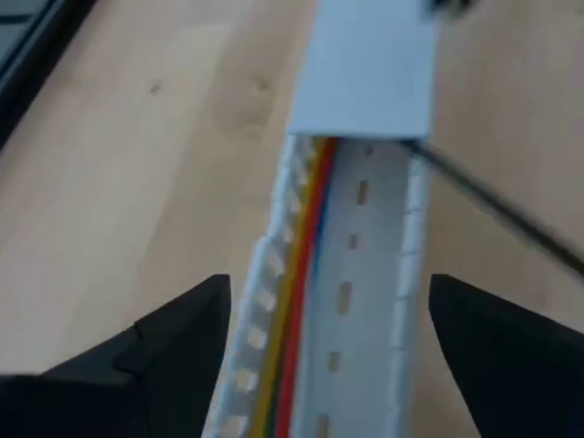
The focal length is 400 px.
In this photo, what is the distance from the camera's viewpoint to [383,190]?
0.528 ft

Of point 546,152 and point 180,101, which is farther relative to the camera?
point 180,101

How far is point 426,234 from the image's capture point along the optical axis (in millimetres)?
163

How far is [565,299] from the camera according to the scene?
14.0 centimetres

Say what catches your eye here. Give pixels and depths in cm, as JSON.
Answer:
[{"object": "white slotted duct", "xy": [358, 231], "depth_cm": 15.7}]

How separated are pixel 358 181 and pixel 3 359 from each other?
17.3cm

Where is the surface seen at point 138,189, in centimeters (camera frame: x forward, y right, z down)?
(20.6, -8.0, -1.5)

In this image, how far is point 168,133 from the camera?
220 millimetres

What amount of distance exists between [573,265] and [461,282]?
0.262ft

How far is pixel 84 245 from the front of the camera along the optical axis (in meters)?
0.195

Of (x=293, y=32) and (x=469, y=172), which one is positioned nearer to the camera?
(x=469, y=172)

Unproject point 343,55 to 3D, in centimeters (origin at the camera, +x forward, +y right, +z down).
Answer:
(15.0, 2.0, -6.2)

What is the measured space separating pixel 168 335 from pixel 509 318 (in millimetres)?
65

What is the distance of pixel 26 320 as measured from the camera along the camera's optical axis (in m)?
0.181

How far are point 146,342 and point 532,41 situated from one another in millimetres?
229

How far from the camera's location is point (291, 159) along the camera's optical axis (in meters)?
0.148

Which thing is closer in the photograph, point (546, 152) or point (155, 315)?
point (155, 315)

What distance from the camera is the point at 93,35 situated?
281 millimetres
